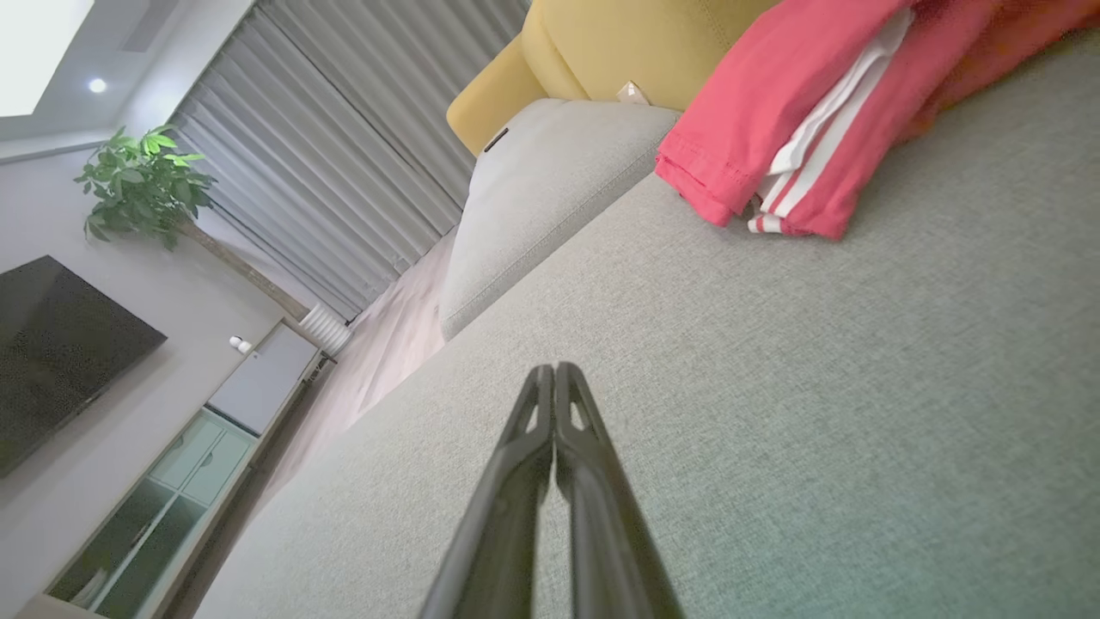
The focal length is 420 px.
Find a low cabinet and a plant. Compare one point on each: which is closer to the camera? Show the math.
Low cabinet: pixel (190, 465), depth ≈ 194.0 cm
Plant: pixel (142, 181), depth ≈ 258.1 cm
Comparison: 194.0 < 258.1
Closer to the camera: low cabinet
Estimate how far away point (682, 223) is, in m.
0.30
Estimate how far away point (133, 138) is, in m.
2.64
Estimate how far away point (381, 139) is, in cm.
344.7
